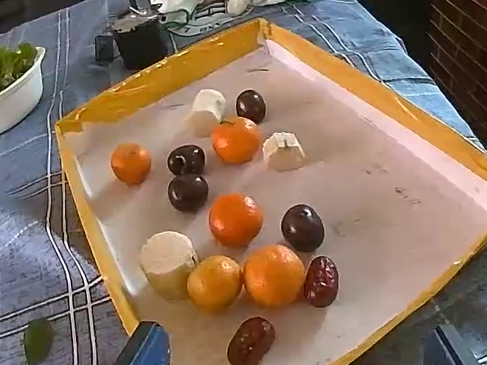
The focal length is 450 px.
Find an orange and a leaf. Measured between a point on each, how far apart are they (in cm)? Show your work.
Orange: at (274, 272), depth ≈ 25.0 cm
Leaf: at (39, 334), depth ≈ 27.6 cm
Offset in the image plane ≈ 17.9 cm
Depth offset = 27.6 - 25.0 = 2.6 cm
Straight-line distance = √(offset in the image plane² + depth offset²) = √(17.9² + 2.6²) = 18.1 cm
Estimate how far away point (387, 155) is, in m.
0.33
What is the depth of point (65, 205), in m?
0.36
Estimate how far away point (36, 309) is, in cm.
29.1
